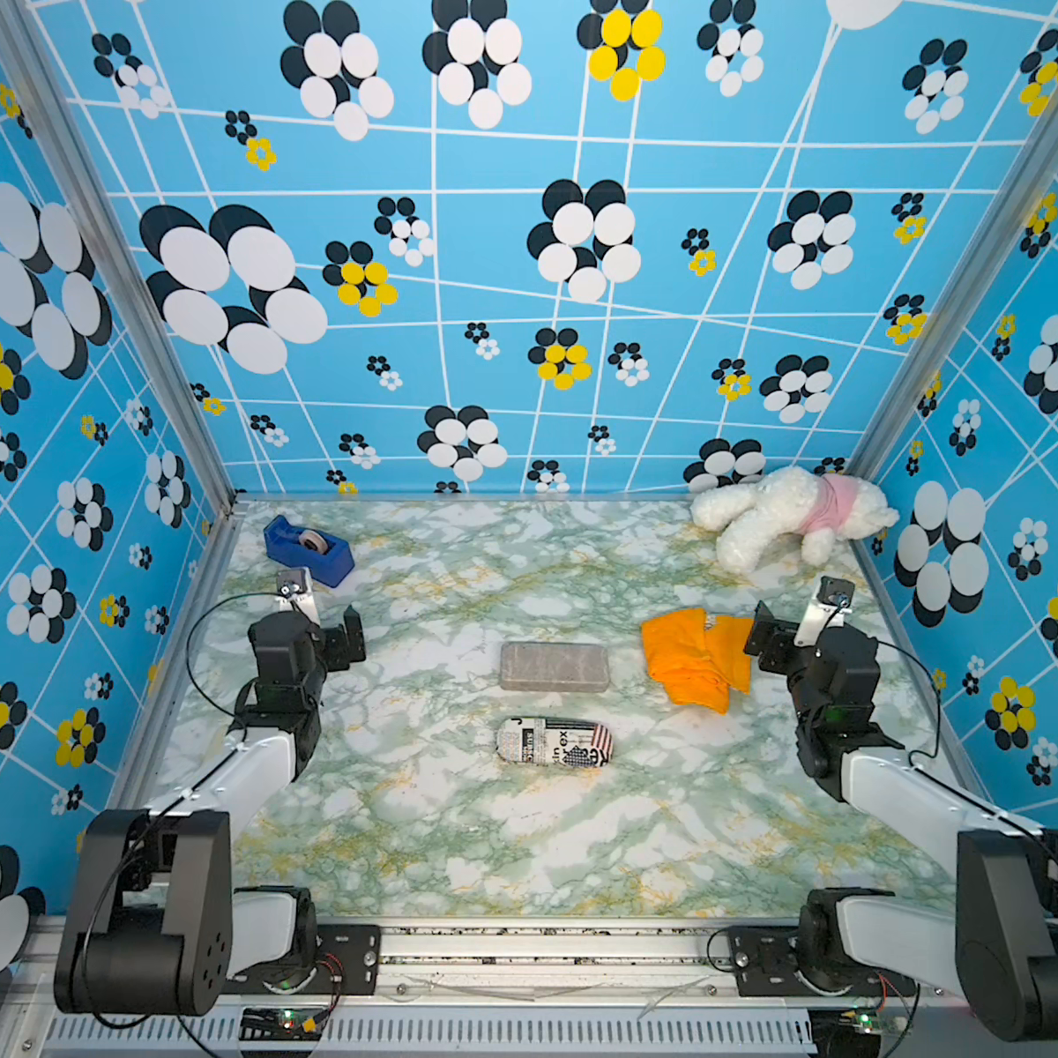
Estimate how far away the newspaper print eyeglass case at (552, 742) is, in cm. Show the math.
Opposite edges: (495, 736), (609, 747)
Actual size ≈ 15.6 cm
Size in pixels = sqrt((609 - 495)^2 + (747 - 736)^2) = 115 px
Focal length ≈ 650 px
Depth = focal length * actual size / size in pixels = 650 * 15.6 / 115 = 88.2 cm
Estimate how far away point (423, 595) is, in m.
1.087
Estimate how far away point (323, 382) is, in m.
1.084
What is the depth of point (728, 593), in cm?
108.5
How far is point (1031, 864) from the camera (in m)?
0.462
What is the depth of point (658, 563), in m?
1.132
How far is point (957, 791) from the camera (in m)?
0.531
